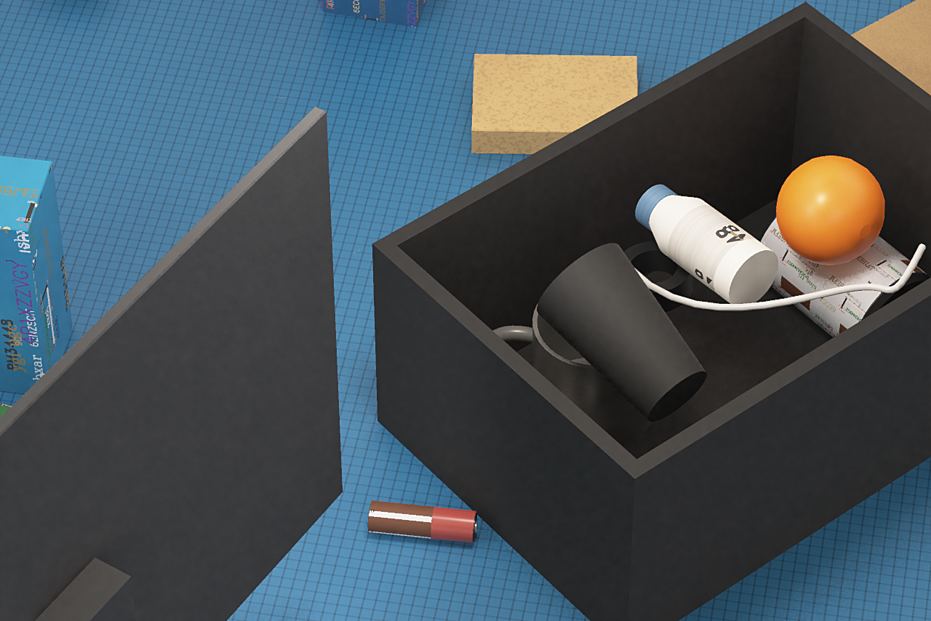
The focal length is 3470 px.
Give me the range from the camera to the bottle seen at (708, 245). Use a full sentence.
Answer:
From where the picture was taken, the bottle seen at (708, 245) is about 7.4 ft away.
i need the depth for the battery seen at (422, 521)
Use a full sentence.
Answer:
The battery seen at (422, 521) sits 7.5 ft from the camera.
Tell me how far into the scene pixel (866, 34) sits, measured from the camera. Use a full sentence.
Answer:
In this image, the depth of pixel (866, 34) is roughly 8.5 ft.
How far is the box seen at (543, 97) from the bottle seen at (708, 245)? Use a full sentence.
Answer:
The straight-line distance between the box seen at (543, 97) and the bottle seen at (708, 245) is 1.1 ft.
